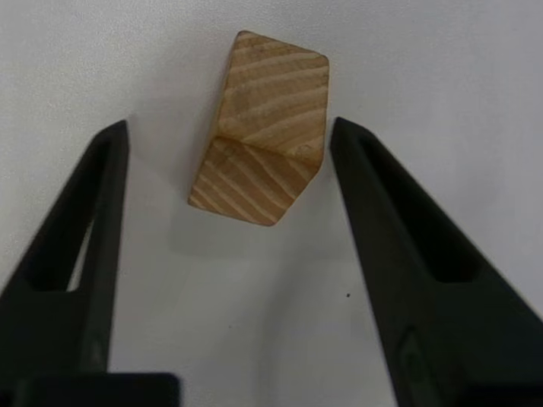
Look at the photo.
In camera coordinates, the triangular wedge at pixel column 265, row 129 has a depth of 11 cm.
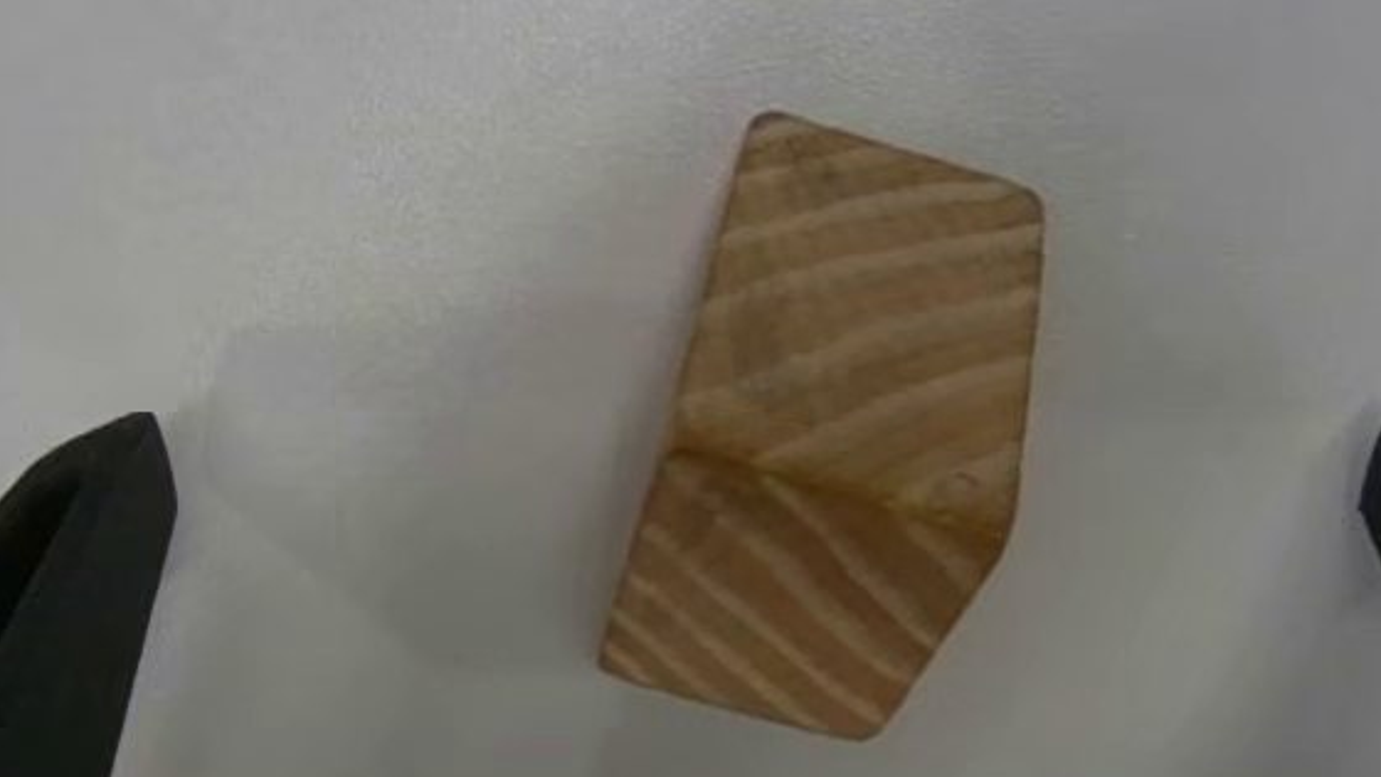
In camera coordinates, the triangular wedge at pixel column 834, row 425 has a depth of 11 cm.
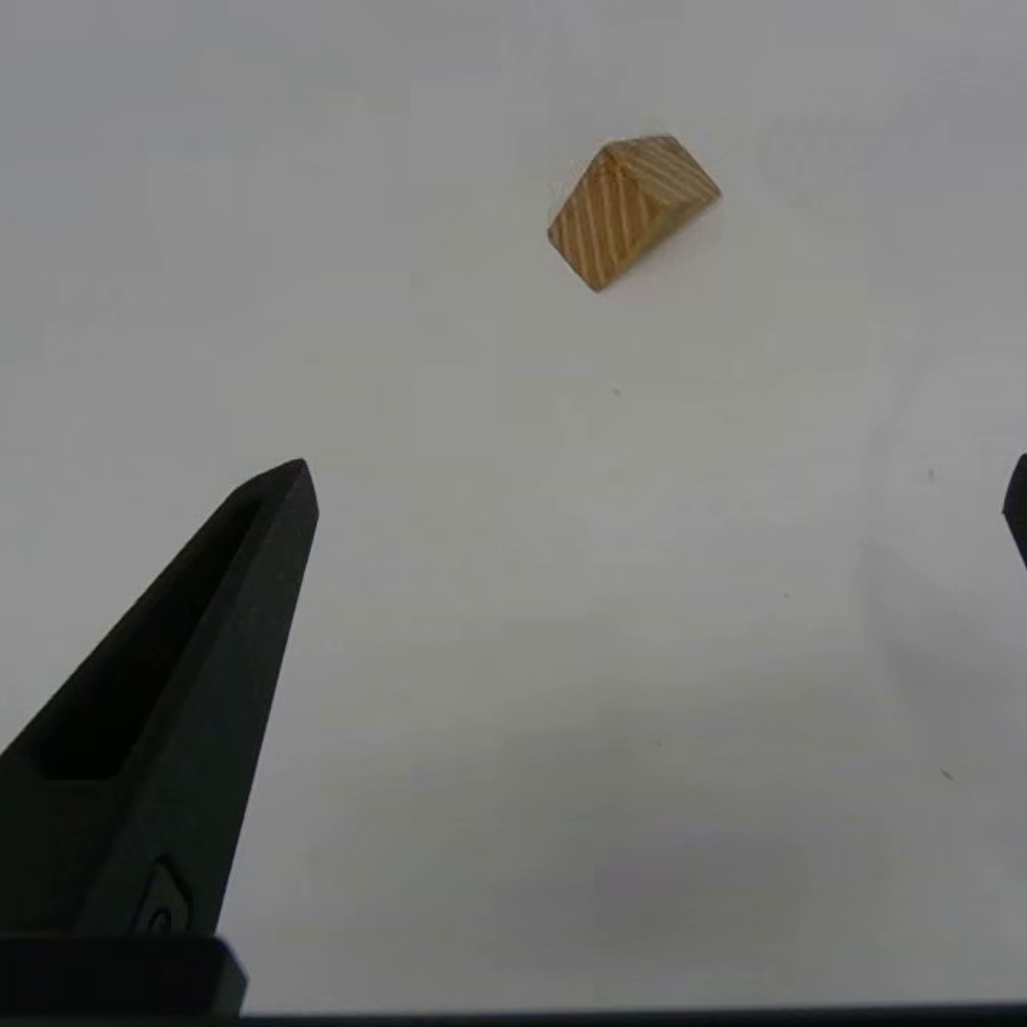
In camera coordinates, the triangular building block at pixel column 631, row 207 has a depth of 25 cm.
